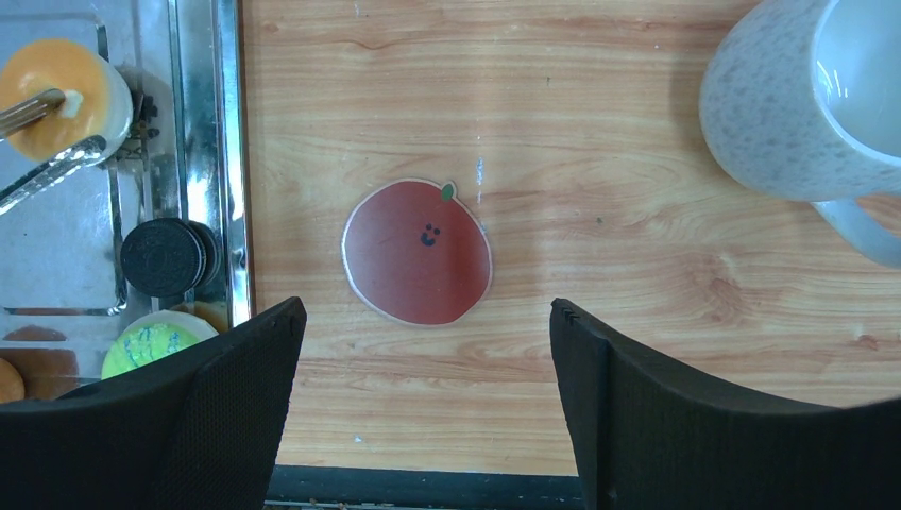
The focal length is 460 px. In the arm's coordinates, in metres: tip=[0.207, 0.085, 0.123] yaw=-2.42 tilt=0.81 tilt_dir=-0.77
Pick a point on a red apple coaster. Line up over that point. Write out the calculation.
Red apple coaster: pixel (414, 243)
Spot straight below the gripper: (451, 274)
Gap right in the picture ≈ -0.021 m
Gap up in the picture ≈ 0.017 m
Picture right, in the arm's axes = (cos(yaw), sin(yaw)) = (cos(-2.42), sin(-2.42)) = (-0.751, -0.661)
Picture up, in the arm's axes = (-sin(yaw), cos(yaw)) = (0.661, -0.751)
Move = gap right × picture right + gap up × picture up = -0.021 × (-0.751, -0.661) + 0.017 × (0.661, -0.751) = (0.027, 0.001) m
Goal = tip + move = (0.207, 0.085) + (0.027, 0.001) = (0.234, 0.086) m
Distance to move = √(0.027² + 0.001²) = 0.027 m
Already lined up (within 0.02 m)? 0.027 ≥ 0.02, so no
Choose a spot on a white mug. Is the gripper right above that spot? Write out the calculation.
White mug: pixel (802, 79)
Spot straight below the gripper: (451, 274)
Gap right in the picture ≈ 0.132 m
Gap up in the picture ≈ 0.081 m
Picture right, in the arm's axes = (cos(yaw), sin(yaw)) = (cos(-2.42), sin(-2.42)) = (-0.751, -0.661)
Picture up, in the arm's axes = (-sin(yaw), cos(yaw)) = (0.661, -0.751)
Move = gap right × picture right + gap up × picture up = 0.132 × (-0.751, -0.661) + 0.081 × (0.661, -0.751) = (-0.046, -0.148) m
Goal = tip + move = (0.207, 0.085) + (-0.046, -0.148) = (0.161, -0.063) m
Distance to move = √((-0.046)² + (-0.148)²) = 0.155 m
Lined up (within 0.02 m)? 0.155 ≥ 0.02, so no
